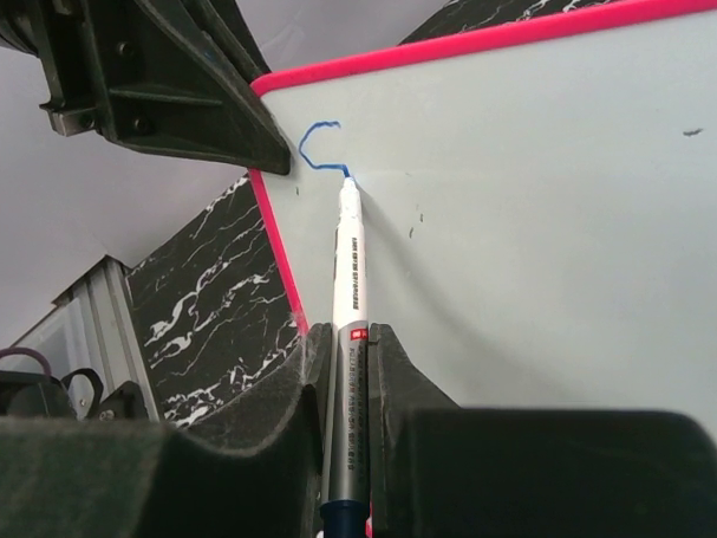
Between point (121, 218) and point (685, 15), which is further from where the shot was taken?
My answer is point (121, 218).

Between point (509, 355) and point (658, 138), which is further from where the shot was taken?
My answer is point (509, 355).

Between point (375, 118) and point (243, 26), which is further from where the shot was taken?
My answer is point (243, 26).

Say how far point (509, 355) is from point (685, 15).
It comes to 12 centimeters.

